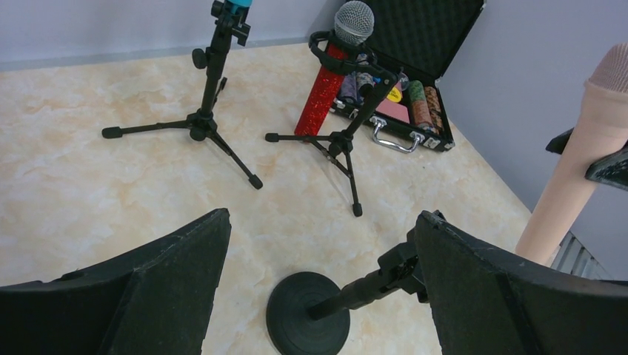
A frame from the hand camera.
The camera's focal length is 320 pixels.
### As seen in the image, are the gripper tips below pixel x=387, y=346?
No.

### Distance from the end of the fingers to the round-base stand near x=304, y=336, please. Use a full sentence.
The round-base stand lies roughly 28.2 cm from the fingertips.

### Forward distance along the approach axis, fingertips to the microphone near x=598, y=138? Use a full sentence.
The approach depth from the fingertips to the microphone near x=598, y=138 is about 10.3 cm.

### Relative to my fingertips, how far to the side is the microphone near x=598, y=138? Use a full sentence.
The left-right offset of the microphone near x=598, y=138 with respect to the end effector is 22.0 cm to the right.

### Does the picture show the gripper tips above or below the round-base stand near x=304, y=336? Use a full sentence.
The gripper tips appear above the round-base stand near x=304, y=336 in the picture.

